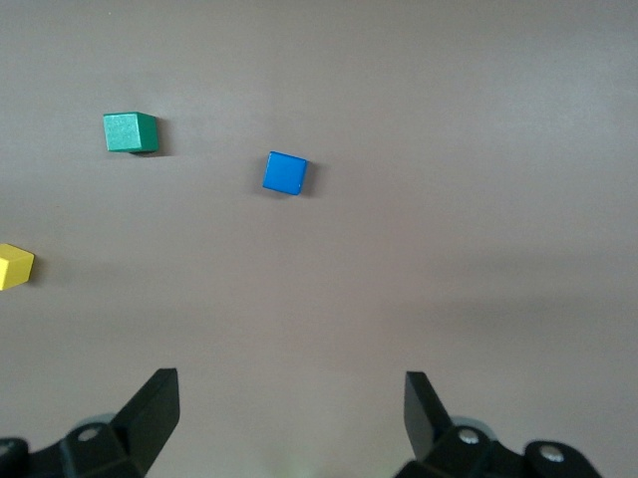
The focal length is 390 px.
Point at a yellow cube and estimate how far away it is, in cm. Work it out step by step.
Pixel: (14, 266)
Edge pixels: (17, 247), (17, 285)
Span in the image = 285 - 247 = 38 px
Real span ~ 5.8 cm
Distance from the camera = focal length * real span / span in the image = 390 * 5.8 / 38 = 59.5 cm
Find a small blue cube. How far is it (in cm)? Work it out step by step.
Pixel: (285, 172)
Edge pixels: (265, 169), (305, 178)
Span in the image = sqrt((305 - 265)**2 + (178 - 169)**2) = 41 px
Real span ~ 5.4 cm
Distance from the camera = focal length * real span / span in the image = 390 * 5.4 / 41 = 51.4 cm
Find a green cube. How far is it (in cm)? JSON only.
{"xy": [130, 132], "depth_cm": 51.5}
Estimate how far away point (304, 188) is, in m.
0.565
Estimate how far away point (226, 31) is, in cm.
53.3
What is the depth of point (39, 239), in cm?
59.8
